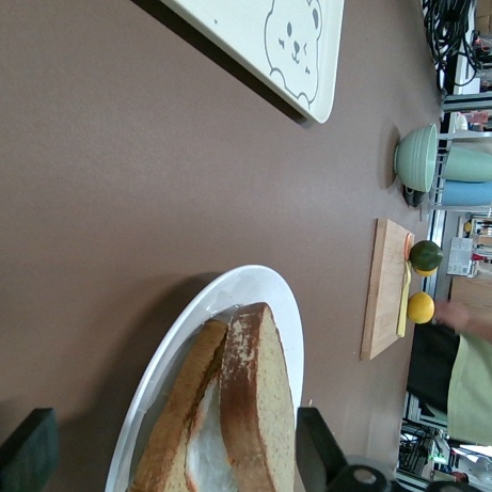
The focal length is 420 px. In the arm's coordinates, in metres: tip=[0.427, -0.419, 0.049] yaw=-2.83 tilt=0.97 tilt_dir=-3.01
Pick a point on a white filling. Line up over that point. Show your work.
White filling: at (207, 466)
Where the gripper would land: (135, 400)
Offset right in the picture ≈ 0.043 m
Offset up in the picture ≈ -0.061 m
Picture right, in the arm's axes = (cos(yaw), sin(yaw)) = (cos(-2.83), sin(-2.83)) = (-0.952, -0.307)
Picture up, in the arm's axes = (-sin(yaw), cos(yaw)) = (0.307, -0.952)
Move = offset right × picture right + offset up × picture up = 0.043 × (-0.952, -0.307) + (-0.061) × (0.307, -0.952) = (-0.060, 0.045) m
New position = tip + move = (0.427, -0.419) + (-0.060, 0.045) = (0.367, -0.374) m
Length of the move = √((-0.060)² + 0.045²) = 0.075 m
Lined up before the move (within 0.02 m)? 0.075 ≥ 0.02, so no
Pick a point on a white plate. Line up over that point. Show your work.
White plate: at (250, 283)
Where the gripper would land: (135, 400)
Offset right in the picture ≈ 0.112 m
Offset up in the picture ≈ 0.023 m
Picture right, in the arm's axes = (cos(yaw), sin(yaw)) = (cos(-2.83), sin(-2.83)) = (-0.952, -0.307)
Picture up, in the arm's axes = (-sin(yaw), cos(yaw)) = (0.307, -0.952)
Move = offset right × picture right + offset up × picture up = 0.112 × (-0.952, -0.307) + 0.023 × (0.307, -0.952) = (-0.100, -0.056) m
New position = tip + move = (0.427, -0.419) + (-0.100, -0.056) = (0.327, -0.475) m
Length of the move = √((-0.100)² + (-0.056)²) = 0.115 m
Lined up before the move (within 0.02 m)? 0.115 ≥ 0.02, so no
